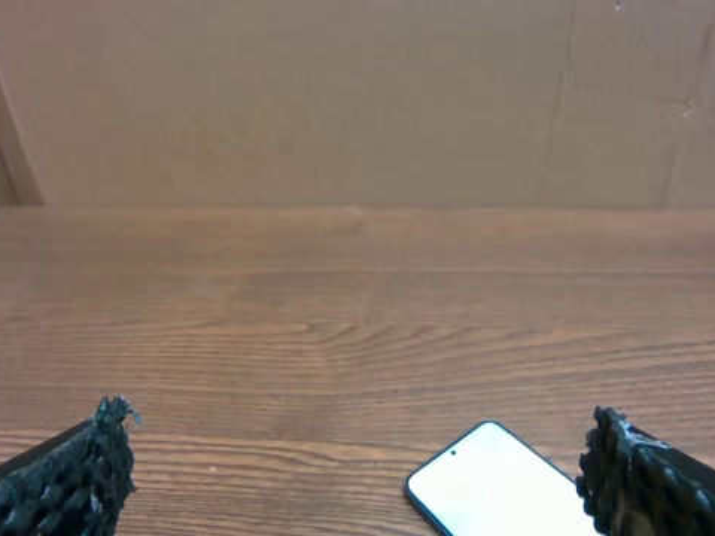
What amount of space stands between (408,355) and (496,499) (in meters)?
0.134

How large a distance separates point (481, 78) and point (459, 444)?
1.369 feet

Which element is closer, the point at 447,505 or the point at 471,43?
the point at 447,505

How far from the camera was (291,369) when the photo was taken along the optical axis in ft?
1.185

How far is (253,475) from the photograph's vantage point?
28.3 cm

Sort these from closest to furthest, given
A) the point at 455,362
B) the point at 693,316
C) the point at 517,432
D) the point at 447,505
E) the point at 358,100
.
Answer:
the point at 447,505, the point at 517,432, the point at 455,362, the point at 693,316, the point at 358,100

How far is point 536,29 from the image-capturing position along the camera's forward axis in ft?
1.687

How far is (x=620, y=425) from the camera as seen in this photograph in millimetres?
85

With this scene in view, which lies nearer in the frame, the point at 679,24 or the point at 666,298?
the point at 666,298

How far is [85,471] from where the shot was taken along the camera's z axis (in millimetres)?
82

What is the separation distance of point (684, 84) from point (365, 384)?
19.31 inches

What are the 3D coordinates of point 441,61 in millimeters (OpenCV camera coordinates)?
(94, -230, 539)

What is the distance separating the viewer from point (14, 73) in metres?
0.591

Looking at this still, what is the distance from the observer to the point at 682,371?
343 mm

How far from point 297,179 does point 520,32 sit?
1.008ft

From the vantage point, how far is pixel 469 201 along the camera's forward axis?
61.2 centimetres

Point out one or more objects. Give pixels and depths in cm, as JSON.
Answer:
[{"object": "brown wall", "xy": [334, 90], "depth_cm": 56.4}, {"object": "phone", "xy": [496, 484], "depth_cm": 26.2}]

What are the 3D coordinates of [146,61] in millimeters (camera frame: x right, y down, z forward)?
(-247, -242, 568)
